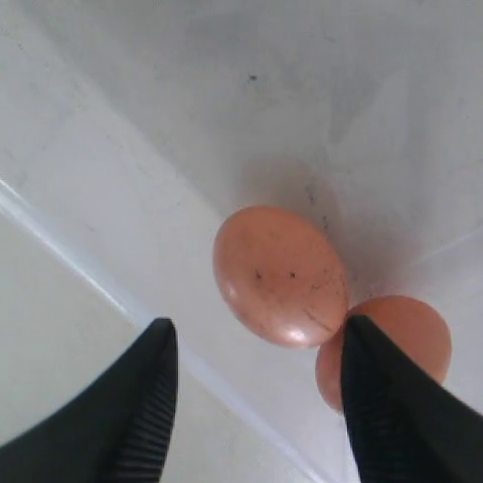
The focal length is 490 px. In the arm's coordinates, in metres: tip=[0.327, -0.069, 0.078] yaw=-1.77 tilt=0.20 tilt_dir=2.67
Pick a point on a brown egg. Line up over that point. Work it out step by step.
Brown egg: at (280, 274)
Where the gripper would land: (268, 253)
Error right in the picture ~ 0.004 m
Error up in the picture ~ -0.004 m
Picture right, in the arm's axes = (cos(yaw), sin(yaw)) = (cos(-1.77), sin(-1.77)) = (-0.198, -0.980)
Picture up, in the arm's axes = (-sin(yaw), cos(yaw)) = (0.980, -0.198)
Move = error right * picture right + error up * picture up = 0.004 * (-0.198, -0.980) + (-0.004) * (0.980, -0.198) = (-0.005, -0.003) m
Goal = tip + move = (0.327, -0.069) + (-0.005, -0.003) = (0.322, -0.072) m
Distance to move = sqrt((-0.005)**2 + (-0.003)**2) = 0.006 m
Lined up to begin with (within 0.02 m)? 0.006 < 0.02, so yes
